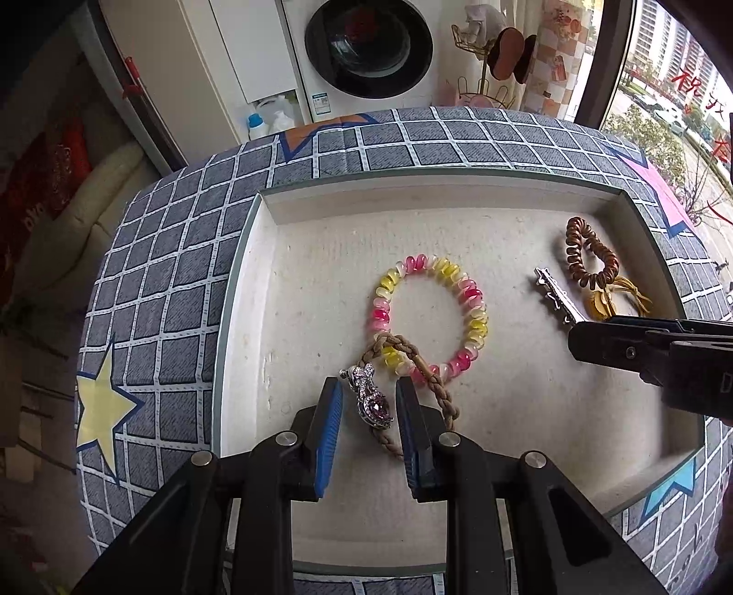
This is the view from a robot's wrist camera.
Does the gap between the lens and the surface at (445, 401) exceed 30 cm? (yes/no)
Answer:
no
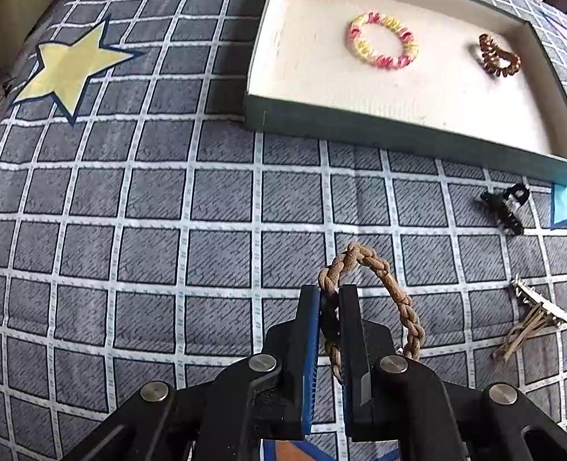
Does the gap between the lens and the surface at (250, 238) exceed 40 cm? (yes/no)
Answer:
no
